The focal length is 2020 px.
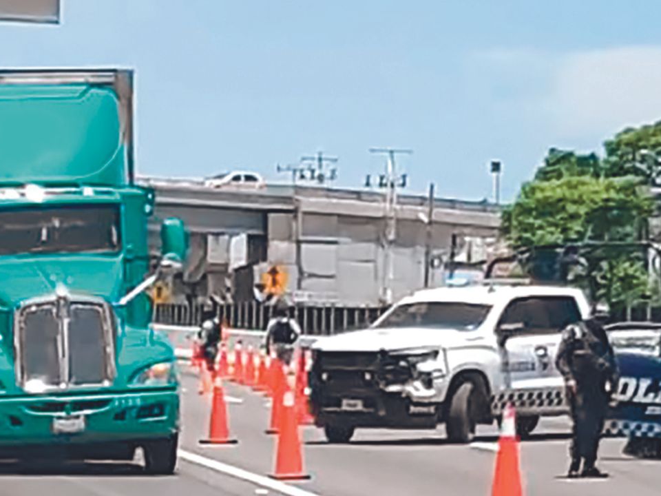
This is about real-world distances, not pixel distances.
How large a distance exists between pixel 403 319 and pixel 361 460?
412 cm

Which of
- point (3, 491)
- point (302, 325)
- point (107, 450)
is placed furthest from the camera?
point (302, 325)

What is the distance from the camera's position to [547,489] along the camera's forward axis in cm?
1795

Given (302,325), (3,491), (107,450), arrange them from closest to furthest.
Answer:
(3,491)
(107,450)
(302,325)

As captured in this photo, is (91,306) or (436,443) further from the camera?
(436,443)

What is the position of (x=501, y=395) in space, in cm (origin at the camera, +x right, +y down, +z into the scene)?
(199, 171, 2345)

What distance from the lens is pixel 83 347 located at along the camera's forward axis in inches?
716

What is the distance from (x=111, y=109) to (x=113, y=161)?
1.71 ft

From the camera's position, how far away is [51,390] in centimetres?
1806

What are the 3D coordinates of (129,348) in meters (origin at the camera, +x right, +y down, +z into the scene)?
(-1.84, 0.92, 18.42)

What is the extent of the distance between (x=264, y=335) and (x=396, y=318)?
25790mm

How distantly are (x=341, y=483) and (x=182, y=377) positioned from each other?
2491 cm

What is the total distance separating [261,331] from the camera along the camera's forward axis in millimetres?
58329

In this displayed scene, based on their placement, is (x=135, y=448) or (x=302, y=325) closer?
(x=135, y=448)

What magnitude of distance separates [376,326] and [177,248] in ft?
20.1

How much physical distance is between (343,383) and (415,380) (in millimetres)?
890

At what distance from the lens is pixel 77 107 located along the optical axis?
19.5 meters

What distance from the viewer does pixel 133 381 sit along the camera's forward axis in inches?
721

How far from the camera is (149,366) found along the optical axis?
60.3 ft

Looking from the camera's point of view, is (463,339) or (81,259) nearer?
(81,259)

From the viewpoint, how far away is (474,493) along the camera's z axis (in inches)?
689

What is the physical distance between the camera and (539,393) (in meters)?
23.8

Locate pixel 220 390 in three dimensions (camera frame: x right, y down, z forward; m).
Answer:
(-1.27, 1.64, 23.21)
